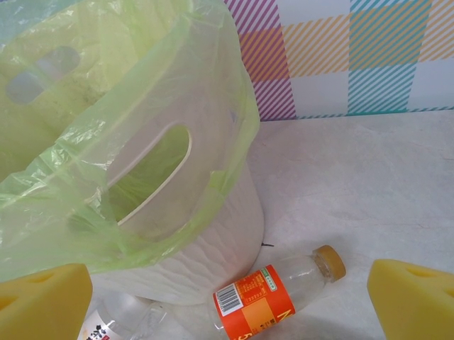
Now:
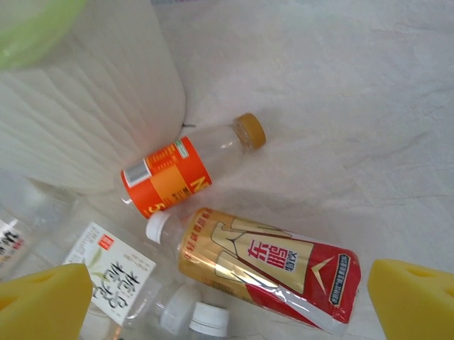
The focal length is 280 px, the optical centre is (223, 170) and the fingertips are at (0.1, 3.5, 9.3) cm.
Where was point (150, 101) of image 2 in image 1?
[241, 238]
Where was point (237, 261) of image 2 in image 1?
out of view
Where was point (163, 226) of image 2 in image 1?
out of view
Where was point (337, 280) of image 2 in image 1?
out of view
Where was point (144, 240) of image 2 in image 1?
out of view
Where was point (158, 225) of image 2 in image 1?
out of view
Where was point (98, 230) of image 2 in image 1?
out of view
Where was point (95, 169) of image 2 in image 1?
[190, 294]
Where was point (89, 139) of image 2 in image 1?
[193, 278]
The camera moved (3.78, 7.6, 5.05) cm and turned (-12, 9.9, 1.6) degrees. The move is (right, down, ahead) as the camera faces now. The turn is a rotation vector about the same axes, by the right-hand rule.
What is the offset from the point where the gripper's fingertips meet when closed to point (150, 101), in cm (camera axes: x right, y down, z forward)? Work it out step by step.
Match in image 1: (241, 238)
Lens distortion: small
Without the rotation = (241, 238) rotated by (12, -9.9, -1.6) degrees = (194, 178)
Shift in y = 178 - 101 = 77 px
Pixels from centre = 178 - 170 = 8 px
Depth = (focal length * move down - pixels from centre * move ahead) / shift = (280 * 7.6 - 8 * 5.05) / 77 = (2128 - 40.4) / 77 = 2087.6 / 77 = 27.1 cm
Right of the camera: about -7.2 cm
Down from the camera: about -6.8 cm
Offset = (right, down, depth) - fingertips = (-7.2, -6.8, 27.1) - (0.1, 3.5, 9.3) = (-7.3, -10.3, 17.8) cm
Is that point where the fingertips would close? no
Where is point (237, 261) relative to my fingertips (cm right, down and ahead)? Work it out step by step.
Match in image 1: out of view, so can't triangulate
Depth: about 21.5 cm
Right of the camera = (x - centre x) * depth / focal length = (237 - 223) * 21.5 / 280 = 1.1 cm
Down from the camera = (y - centre y) * depth / focal length = (261 - 170) * 21.5 / 280 = 7.0 cm
Offset = (right, down, depth) - fingertips = (1.1, 7.0, 21.5) - (0.1, 3.5, 9.3) = (1.0, 3.5, 12.2) cm
Is that point where the fingertips would close? no
